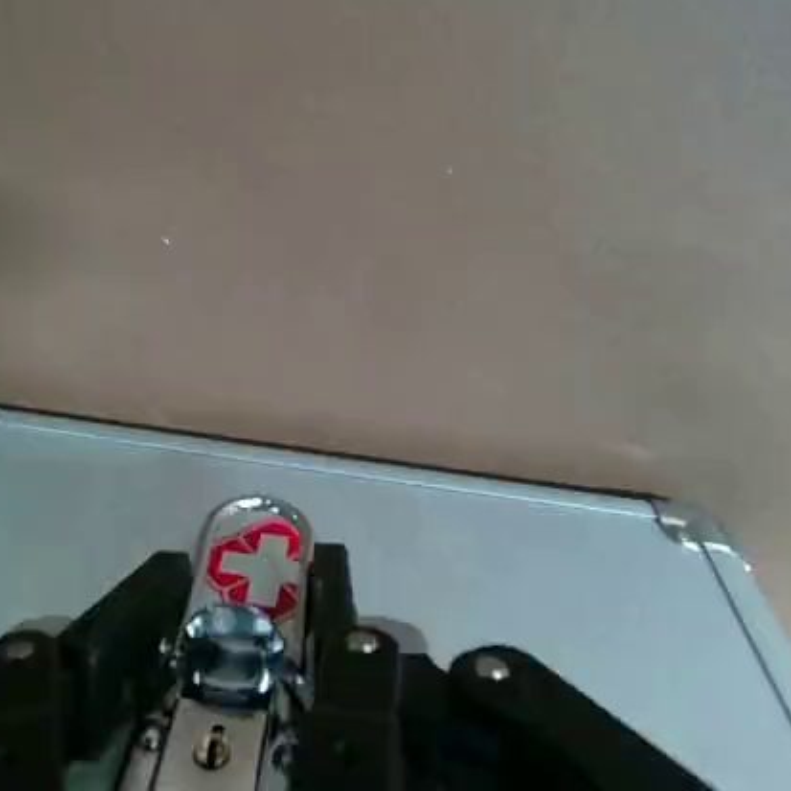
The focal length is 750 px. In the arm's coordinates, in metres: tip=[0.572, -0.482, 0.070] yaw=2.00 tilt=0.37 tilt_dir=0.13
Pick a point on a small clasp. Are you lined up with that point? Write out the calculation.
Small clasp: pixel (251, 571)
Where the gripper would land: (250, 572)
Error right in the image: about -0.001 m
Error up in the image: about -0.004 m
Image right, in the arm's axes = (cos(yaw), sin(yaw)) = (cos(2.00), sin(2.00)) = (-0.416, 0.909)
Image up, in the arm's axes = (-sin(yaw), cos(yaw)) = (-0.909, -0.416)
Move = error right * image right + error up * image up = -0.001 * (-0.416, 0.909) + (-0.004) * (-0.909, -0.416) = (0.004, 0.001) m
Target = tip + move = (0.572, -0.482) + (0.004, 0.001) = (0.576, -0.481) m
Distance to move = sqrt(0.004^2 + 0.001^2) = 0.004 m
Lined up (within 0.02 m)? 0.004 < 0.02, so yes
